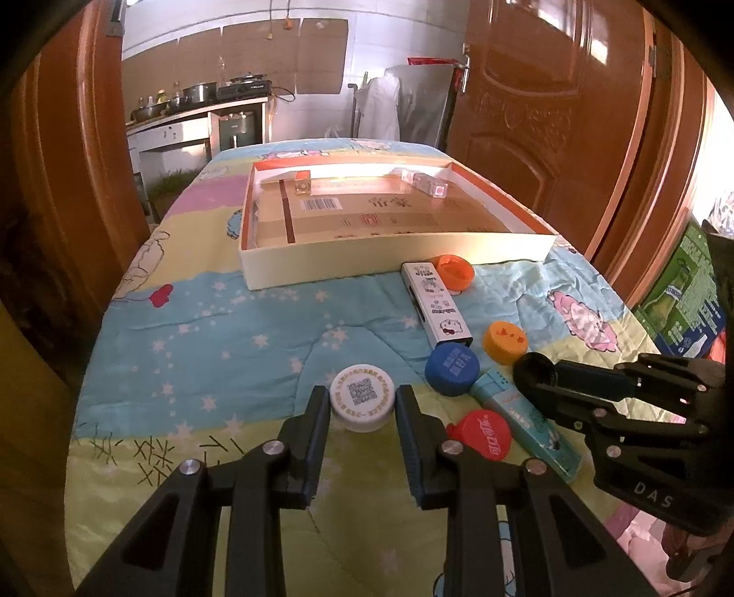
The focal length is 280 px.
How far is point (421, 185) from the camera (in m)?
0.328
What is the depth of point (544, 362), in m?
0.149
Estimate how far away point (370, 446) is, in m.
0.124
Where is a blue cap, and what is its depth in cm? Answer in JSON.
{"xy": [452, 365], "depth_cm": 14.6}
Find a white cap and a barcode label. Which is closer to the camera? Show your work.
White cap: pixel (363, 392), depth ~ 11.8 cm
Barcode label: pixel (317, 204), depth ~ 27.2 cm
Comparison: 11.8 < 27.2
Answer: white cap
